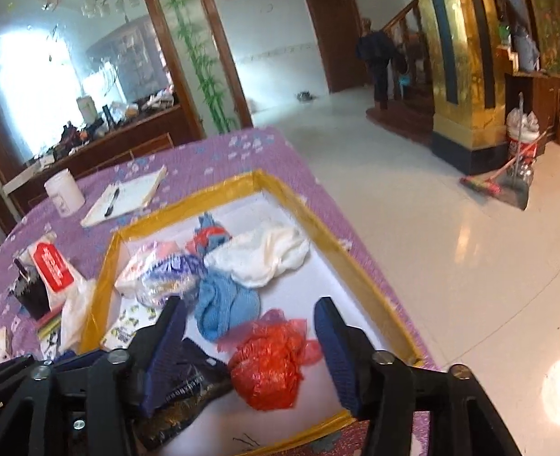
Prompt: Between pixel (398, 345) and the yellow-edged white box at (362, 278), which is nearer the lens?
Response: pixel (398, 345)

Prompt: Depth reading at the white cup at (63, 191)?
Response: 553mm

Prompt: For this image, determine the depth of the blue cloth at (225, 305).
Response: 202mm

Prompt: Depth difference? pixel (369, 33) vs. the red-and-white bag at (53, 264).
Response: 2103mm

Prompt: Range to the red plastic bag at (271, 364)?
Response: 156mm

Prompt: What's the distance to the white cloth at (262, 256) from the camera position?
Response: 225mm

